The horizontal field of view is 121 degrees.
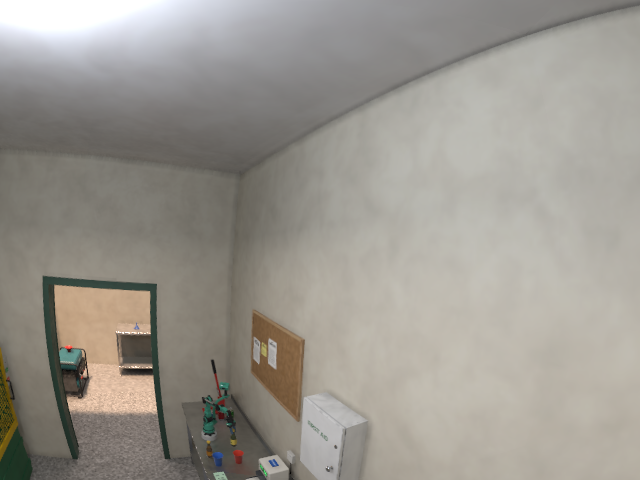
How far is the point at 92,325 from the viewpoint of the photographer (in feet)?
15.274

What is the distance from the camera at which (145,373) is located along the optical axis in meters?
4.835

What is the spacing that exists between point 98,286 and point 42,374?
1.249m

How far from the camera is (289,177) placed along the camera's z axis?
213.9 centimetres

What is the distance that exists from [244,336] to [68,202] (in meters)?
2.220

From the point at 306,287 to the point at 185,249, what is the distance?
67.64 inches

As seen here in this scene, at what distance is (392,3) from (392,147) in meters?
0.648

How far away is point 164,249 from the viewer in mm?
2803

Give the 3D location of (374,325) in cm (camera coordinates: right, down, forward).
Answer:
(24.1, 37.7, 129.3)

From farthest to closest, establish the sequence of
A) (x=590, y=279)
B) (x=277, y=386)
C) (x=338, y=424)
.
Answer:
(x=277, y=386) > (x=338, y=424) > (x=590, y=279)

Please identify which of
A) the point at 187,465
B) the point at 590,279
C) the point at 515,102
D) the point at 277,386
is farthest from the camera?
the point at 187,465

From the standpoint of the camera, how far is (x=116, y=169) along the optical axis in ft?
8.232

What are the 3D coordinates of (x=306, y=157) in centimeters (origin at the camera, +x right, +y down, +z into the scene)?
(-8.9, -54.2, 194.6)

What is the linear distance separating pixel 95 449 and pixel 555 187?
466.0 centimetres

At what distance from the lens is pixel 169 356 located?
279.8 centimetres

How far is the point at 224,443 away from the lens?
85.53 inches

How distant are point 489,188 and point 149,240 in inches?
114.98

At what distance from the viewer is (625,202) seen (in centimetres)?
49.4

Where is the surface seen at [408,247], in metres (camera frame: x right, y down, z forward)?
(0.350, 0.030, 1.168)

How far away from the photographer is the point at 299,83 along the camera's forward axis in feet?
4.244

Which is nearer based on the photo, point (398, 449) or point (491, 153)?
point (491, 153)

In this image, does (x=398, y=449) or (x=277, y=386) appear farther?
(x=277, y=386)

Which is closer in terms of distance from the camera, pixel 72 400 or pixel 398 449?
pixel 398 449
